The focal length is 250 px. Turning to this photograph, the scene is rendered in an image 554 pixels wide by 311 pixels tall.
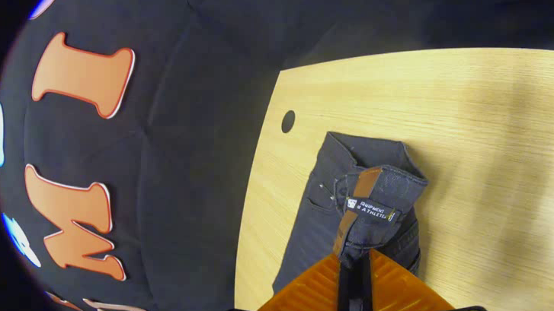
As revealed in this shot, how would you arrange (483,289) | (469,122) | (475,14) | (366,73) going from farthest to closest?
(475,14) → (366,73) → (469,122) → (483,289)

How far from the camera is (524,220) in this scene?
0.126m

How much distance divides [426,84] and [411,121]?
6.1cm

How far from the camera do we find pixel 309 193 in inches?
16.25

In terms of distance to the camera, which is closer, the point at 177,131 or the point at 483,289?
the point at 483,289

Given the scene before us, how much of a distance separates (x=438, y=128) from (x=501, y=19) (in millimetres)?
731

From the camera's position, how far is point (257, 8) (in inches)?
20.92

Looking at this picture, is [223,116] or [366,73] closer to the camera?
[366,73]

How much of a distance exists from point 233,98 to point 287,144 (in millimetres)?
202

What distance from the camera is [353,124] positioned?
365 millimetres

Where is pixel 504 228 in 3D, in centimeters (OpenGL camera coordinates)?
(20.2, -8.3, -14.2)

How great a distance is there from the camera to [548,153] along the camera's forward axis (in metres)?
0.115

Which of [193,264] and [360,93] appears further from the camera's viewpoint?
[193,264]

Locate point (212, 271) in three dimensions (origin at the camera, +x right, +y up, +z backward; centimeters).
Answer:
(-24.2, -42.8, -71.4)

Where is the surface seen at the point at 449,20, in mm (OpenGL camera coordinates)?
(524, 524, -535)

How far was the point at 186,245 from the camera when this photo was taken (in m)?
0.656

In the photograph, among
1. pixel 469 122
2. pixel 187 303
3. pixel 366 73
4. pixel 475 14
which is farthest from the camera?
pixel 187 303

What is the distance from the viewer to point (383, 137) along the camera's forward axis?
0.305 meters

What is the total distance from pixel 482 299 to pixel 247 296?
0.652m

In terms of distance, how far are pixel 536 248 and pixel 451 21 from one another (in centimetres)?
82.4

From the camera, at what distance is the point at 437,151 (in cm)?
22.9

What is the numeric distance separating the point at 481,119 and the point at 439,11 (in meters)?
0.650

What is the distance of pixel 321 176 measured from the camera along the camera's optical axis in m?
0.391
